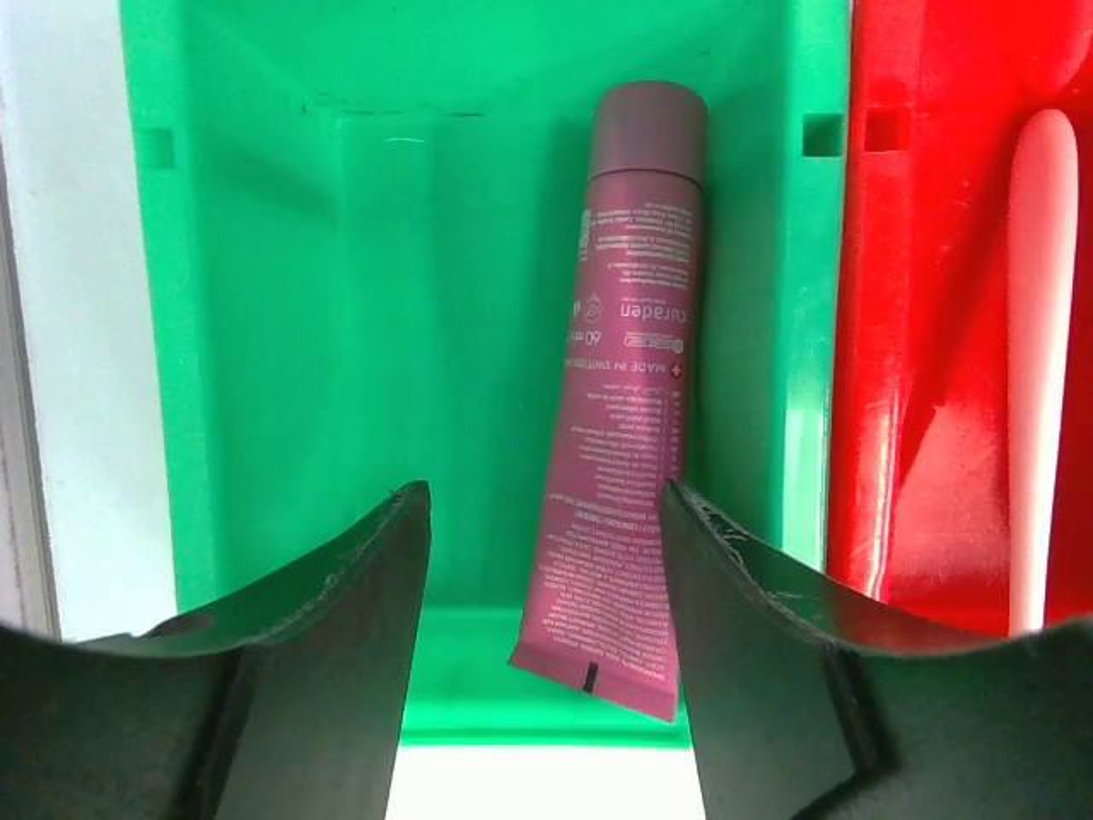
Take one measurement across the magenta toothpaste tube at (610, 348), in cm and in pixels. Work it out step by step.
Real size ≈ 14.8 cm
Opposite edges: (593, 694), (624, 86)
Size in the image = √((624 − 593)² + (694 − 86)²) = 609 px
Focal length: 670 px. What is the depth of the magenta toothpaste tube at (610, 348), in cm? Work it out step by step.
Depth = focal length × real size ÷ size in the image = 670 × 14.8 ÷ 609 = 16.3 cm
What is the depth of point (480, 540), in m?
0.20
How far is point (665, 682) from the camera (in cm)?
16.0
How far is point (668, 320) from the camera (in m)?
0.16
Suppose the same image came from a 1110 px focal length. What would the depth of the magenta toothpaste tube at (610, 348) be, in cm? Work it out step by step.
Depth = focal length × real size ÷ size in the image = 1110 × 14.8 ÷ 609 = 27.0 cm
